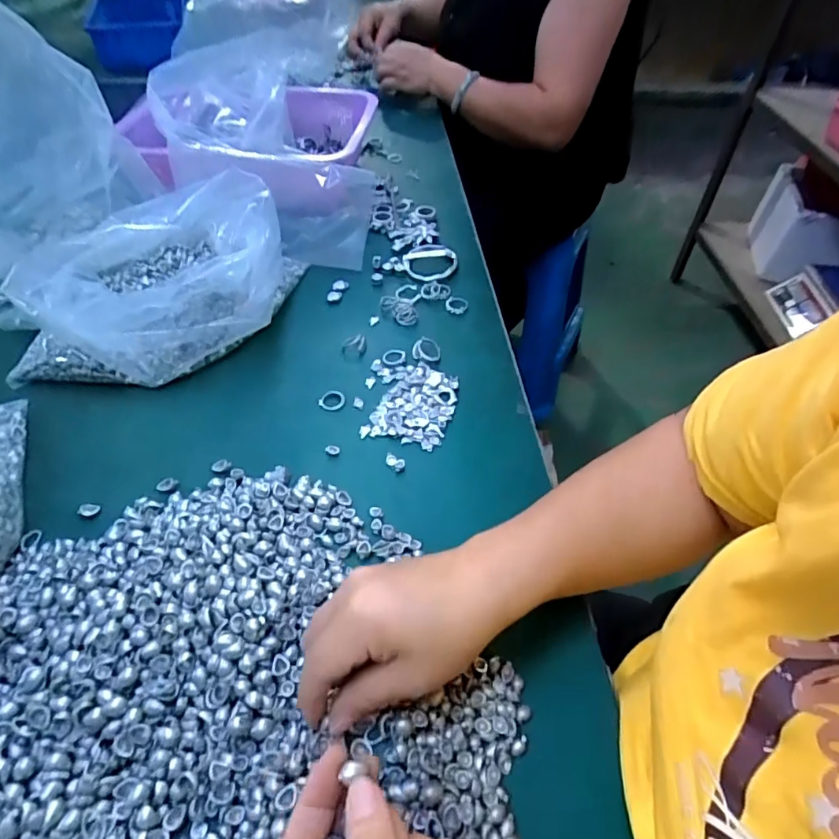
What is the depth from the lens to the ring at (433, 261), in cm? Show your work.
Opposite edges: (402, 263), (458, 263)
Physical size parallel to the image plane: about 6.3 cm
Apparent size = 458 - 402 = 56 px
Focal length: about 540 px
Distance from the camera = focal length * physical size / apparent size = 540 * 6.3 / 56 = 60.8 cm
